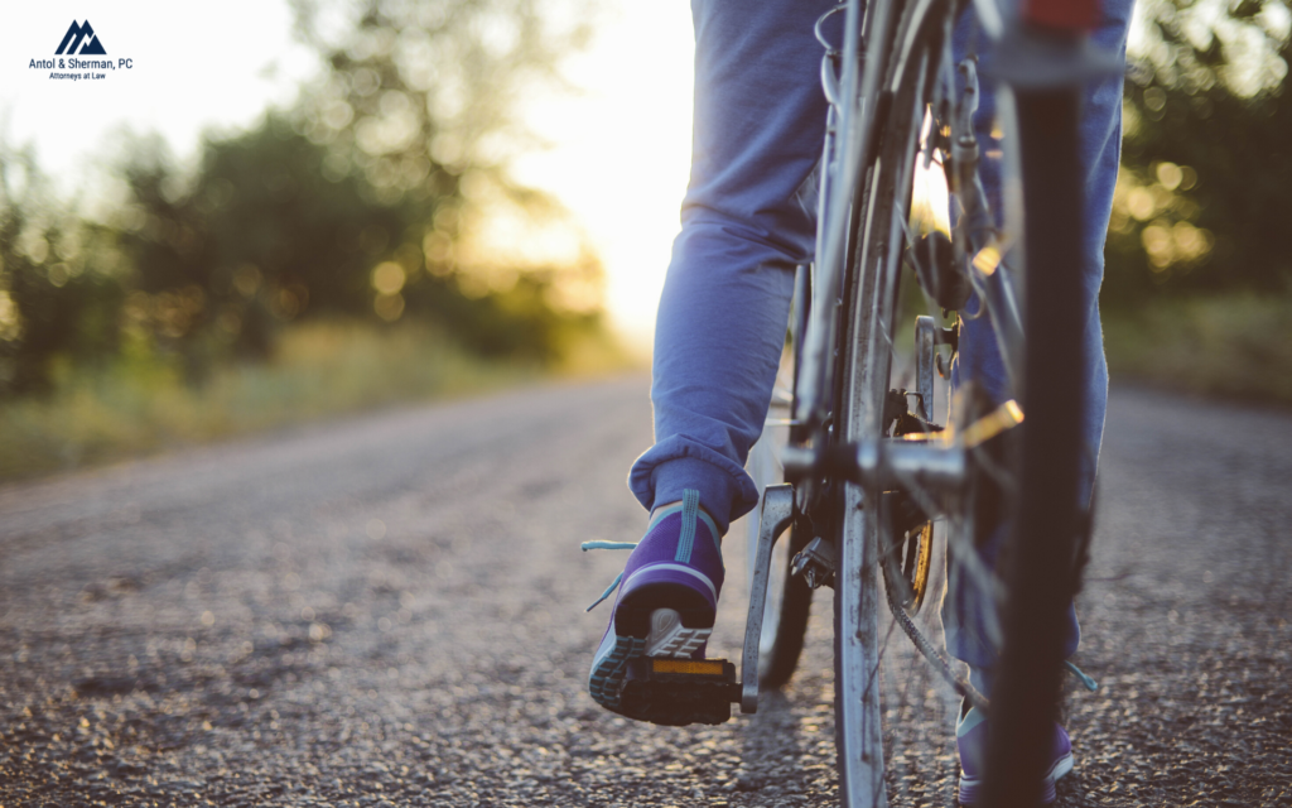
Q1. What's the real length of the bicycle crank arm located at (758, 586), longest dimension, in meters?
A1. About 0.179 m, I think.

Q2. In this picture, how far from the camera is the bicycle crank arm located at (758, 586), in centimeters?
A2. It's roughly 76.4 cm from the lens.

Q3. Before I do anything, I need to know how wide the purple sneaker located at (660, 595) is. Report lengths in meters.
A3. 0.109 m, roughly.

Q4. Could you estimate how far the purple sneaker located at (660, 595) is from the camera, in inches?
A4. About 27.8 in.

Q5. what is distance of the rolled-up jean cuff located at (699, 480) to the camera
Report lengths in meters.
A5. Estimated at 0.751 m.

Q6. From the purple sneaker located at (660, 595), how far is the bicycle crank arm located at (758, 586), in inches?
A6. They're about 3.8 in apart.

